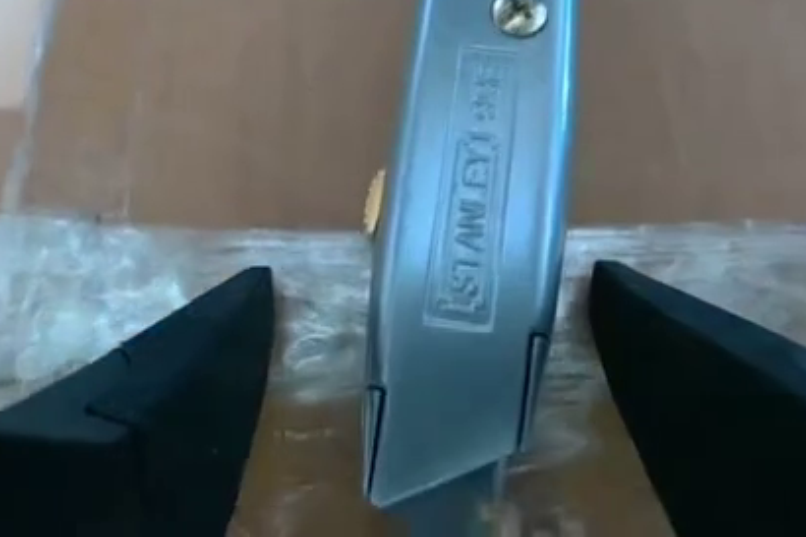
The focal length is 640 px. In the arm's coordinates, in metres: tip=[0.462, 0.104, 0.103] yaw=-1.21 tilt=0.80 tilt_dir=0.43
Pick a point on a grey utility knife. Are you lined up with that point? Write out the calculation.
Grey utility knife: pixel (468, 244)
Going straight down, the gripper lands at: (439, 299)
Gap right in the picture ≈ 0.005 m
Gap up in the picture ≈ 0.004 m
Picture right, in the arm's axes = (cos(yaw), sin(yaw)) = (cos(-1.21), sin(-1.21)) = (0.353, -0.936)
Picture up, in the arm's axes = (-sin(yaw), cos(yaw)) = (0.936, 0.353)
Move = gap right × picture right + gap up × picture up = 0.005 × (0.353, -0.936) + 0.004 × (0.936, 0.353) = (0.006, -0.003) m
Target = tip + move = (0.462, 0.104) + (0.006, -0.003) = (0.468, 0.101) m
Length of the move = √(0.006² + (-0.003)²) = 0.007 m
Lined up (within 0.02 m)? 0.007 < 0.02, so yes
